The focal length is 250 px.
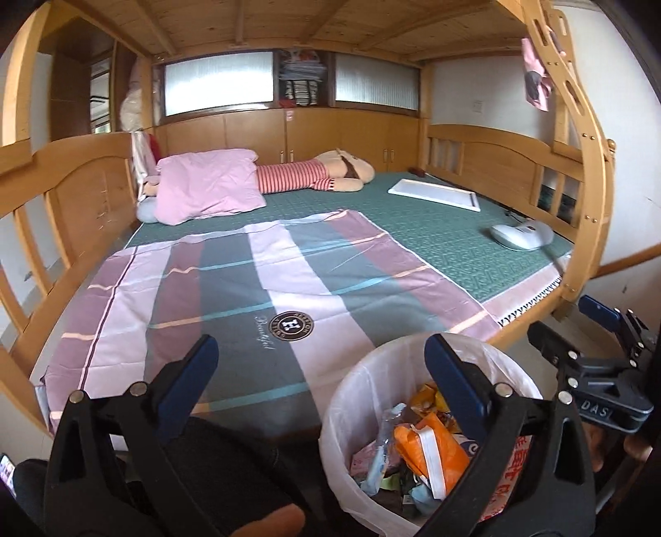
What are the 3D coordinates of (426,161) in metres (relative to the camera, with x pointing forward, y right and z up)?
(1.751, 0.828, 0.819)

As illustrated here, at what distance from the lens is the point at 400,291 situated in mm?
536

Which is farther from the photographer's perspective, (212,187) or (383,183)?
(383,183)

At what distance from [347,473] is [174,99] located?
1827 mm

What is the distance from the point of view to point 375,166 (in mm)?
1726

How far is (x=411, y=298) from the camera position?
0.514 metres

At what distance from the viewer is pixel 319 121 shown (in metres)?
1.453

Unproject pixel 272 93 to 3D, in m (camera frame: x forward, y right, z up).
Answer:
(1.335, -0.305, 1.098)

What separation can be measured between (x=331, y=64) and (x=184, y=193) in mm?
1287

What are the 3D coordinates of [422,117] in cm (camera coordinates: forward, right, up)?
(158.9, 77.9, 113.6)

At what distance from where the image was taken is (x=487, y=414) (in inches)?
2.31

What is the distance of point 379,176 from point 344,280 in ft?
4.111

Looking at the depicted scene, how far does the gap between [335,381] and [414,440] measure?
0.154 m

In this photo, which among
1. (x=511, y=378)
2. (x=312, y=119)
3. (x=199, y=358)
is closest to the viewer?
(x=199, y=358)

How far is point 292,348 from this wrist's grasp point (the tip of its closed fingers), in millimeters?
298

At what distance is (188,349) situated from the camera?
38.7 cm

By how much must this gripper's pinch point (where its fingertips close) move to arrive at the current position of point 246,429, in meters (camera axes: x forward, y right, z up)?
(0.159, -0.102, -0.193)

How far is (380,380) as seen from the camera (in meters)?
0.307

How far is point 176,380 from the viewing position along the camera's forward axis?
7.3cm

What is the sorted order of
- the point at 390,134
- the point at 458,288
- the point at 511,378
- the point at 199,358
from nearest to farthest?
1. the point at 199,358
2. the point at 511,378
3. the point at 458,288
4. the point at 390,134

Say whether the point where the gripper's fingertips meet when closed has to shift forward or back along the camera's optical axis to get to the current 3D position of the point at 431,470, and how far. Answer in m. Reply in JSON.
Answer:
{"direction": "forward", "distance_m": 0.079}

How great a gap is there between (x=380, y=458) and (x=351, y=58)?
1971mm

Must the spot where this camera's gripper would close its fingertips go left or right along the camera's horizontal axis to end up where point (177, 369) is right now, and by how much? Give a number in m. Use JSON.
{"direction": "left", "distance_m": 0.053}

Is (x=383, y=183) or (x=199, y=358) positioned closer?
(x=199, y=358)

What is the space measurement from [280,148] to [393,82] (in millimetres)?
1003

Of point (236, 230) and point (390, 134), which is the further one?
point (390, 134)

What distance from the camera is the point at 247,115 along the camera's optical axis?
4.263 ft
